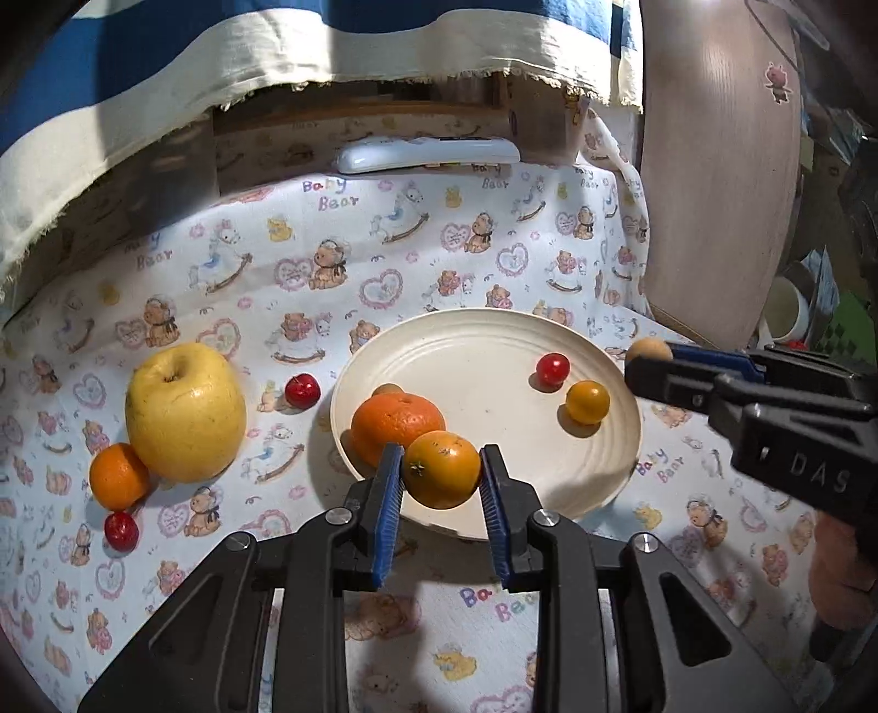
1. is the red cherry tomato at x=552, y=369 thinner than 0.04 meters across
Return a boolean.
true
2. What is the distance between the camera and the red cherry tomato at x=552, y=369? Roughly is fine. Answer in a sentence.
The range from the camera to the red cherry tomato at x=552, y=369 is 0.23 meters.
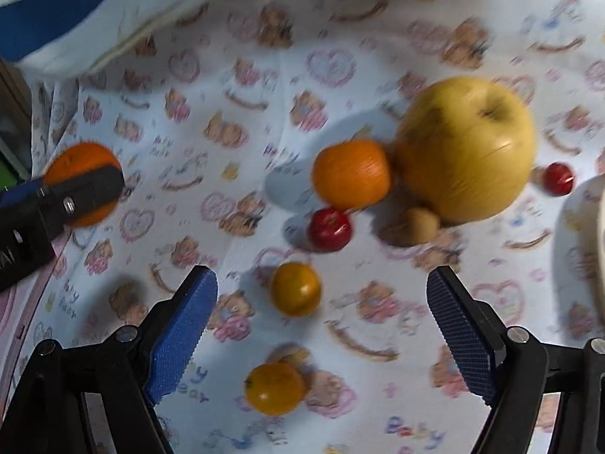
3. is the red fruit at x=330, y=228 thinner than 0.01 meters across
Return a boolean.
false
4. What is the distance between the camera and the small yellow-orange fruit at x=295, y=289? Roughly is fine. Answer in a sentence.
The range from the camera to the small yellow-orange fruit at x=295, y=289 is 0.16 meters.
